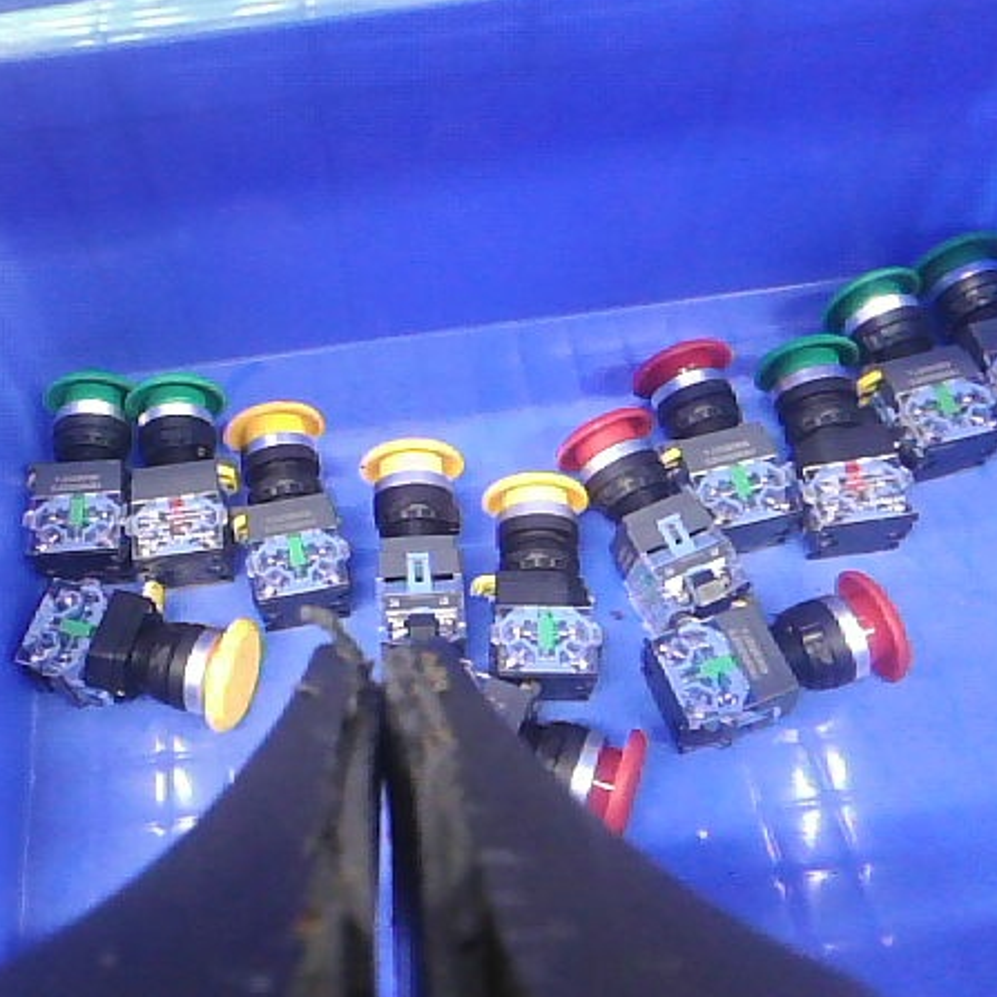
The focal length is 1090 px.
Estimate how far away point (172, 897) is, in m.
0.066
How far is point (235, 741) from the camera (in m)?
0.375
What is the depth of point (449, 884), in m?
0.075
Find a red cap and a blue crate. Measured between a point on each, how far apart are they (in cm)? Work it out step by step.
Red cap: pixel (703, 353), depth ≈ 40.8 cm
Blue crate: pixel (431, 219), depth ≈ 40.5 cm
Difference in the image plane ≈ 11.3 cm
Depth difference = 40.8 - 40.5 = 0.3 cm
Straight-line distance = sqrt(difference in the image plane^2 + depth difference^2) = sqrt(11.3^2 + 0.3^2) = 11.3 cm
